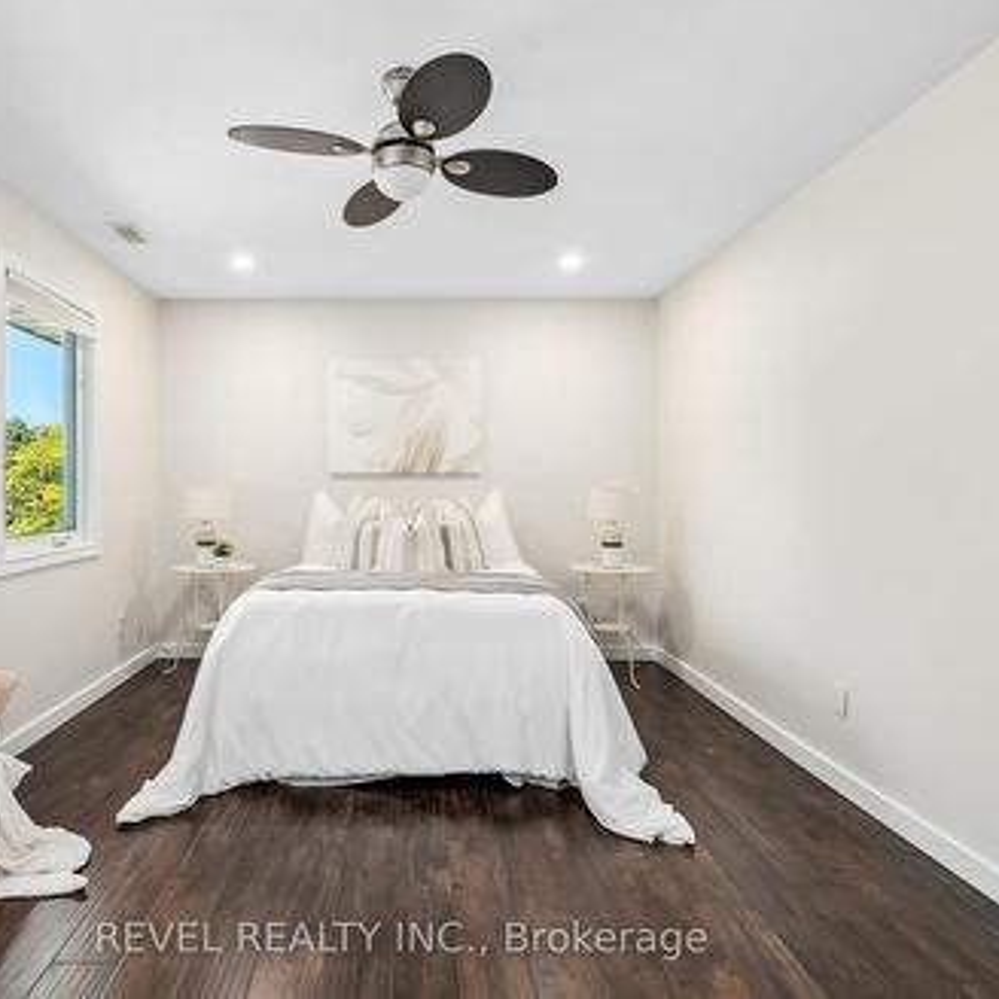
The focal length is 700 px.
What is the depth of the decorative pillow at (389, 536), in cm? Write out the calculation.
Opposite edges: (393, 508), (387, 572)
Physical span ≈ 35.9 cm
Apparent span = √((393 - 387)² + (572 - 508)²) = 64 px
Depth = focal length × physical span / apparent span = 700 × 35.9 / 64 = 392.7 cm
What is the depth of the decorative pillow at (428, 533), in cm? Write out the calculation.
Opposite edges: (423, 504), (433, 573)
Physical span ≈ 38.6 cm
Apparent span = √((433 - 423)² + (573 - 504)²) = 70 px
Depth = focal length × physical span / apparent span = 700 × 38.6 / 70 = 386.0 cm
